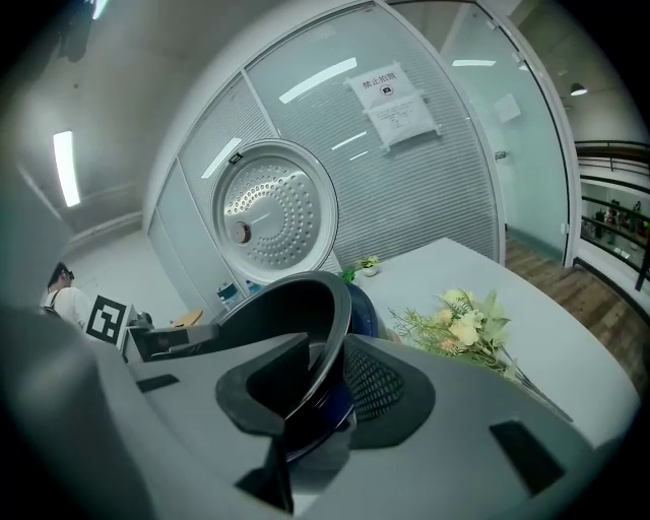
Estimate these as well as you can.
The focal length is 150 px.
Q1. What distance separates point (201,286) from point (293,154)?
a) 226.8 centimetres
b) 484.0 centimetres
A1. a) 226.8 centimetres

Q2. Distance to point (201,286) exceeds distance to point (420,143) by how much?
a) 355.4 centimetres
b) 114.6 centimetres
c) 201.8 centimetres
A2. b) 114.6 centimetres

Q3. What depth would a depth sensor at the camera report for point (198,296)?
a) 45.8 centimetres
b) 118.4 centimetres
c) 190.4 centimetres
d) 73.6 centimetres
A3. c) 190.4 centimetres

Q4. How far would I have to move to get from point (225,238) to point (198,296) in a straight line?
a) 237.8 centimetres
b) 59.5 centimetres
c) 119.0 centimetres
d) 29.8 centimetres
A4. a) 237.8 centimetres

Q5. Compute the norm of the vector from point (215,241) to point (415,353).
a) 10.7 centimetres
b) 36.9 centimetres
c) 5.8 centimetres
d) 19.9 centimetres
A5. b) 36.9 centimetres

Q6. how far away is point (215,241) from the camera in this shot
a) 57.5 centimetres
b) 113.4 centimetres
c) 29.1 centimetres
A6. c) 29.1 centimetres

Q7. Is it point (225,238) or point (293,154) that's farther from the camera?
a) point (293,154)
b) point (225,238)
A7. b) point (225,238)

